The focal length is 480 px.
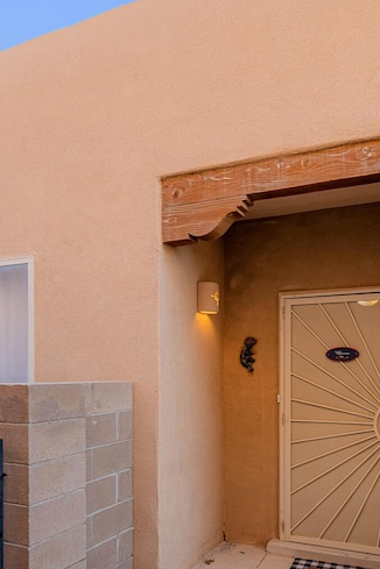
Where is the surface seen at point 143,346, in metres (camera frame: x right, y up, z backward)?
(-0.31, -0.44, -3.26)

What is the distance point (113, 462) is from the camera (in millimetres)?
2965

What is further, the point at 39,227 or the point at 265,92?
the point at 39,227

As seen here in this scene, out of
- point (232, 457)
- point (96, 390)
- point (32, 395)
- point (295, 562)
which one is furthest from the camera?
point (232, 457)

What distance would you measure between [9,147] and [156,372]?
2.26 meters

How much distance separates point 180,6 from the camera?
3.61 metres

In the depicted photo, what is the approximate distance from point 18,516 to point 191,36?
3.14 metres

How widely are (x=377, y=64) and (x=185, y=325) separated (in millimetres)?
2001

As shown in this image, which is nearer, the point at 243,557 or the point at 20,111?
the point at 243,557

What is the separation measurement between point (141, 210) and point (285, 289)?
1418 mm

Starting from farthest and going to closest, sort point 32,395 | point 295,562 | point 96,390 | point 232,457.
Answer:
point 232,457 → point 295,562 → point 96,390 → point 32,395

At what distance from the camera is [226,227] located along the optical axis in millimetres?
3273

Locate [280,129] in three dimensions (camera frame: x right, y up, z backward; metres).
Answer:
(0.56, 0.90, -3.08)

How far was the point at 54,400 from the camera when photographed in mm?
2515

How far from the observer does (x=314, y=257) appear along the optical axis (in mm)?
4041

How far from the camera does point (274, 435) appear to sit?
12.9ft

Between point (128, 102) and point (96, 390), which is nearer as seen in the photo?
point (96, 390)

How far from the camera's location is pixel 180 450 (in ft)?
11.0

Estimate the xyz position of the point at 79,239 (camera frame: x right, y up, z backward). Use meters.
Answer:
(-0.80, 0.30, -3.68)

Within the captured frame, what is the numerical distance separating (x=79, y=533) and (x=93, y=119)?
112 inches

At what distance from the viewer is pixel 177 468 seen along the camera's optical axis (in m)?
3.29

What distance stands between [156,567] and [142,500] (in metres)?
0.46

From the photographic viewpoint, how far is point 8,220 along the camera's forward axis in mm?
4090
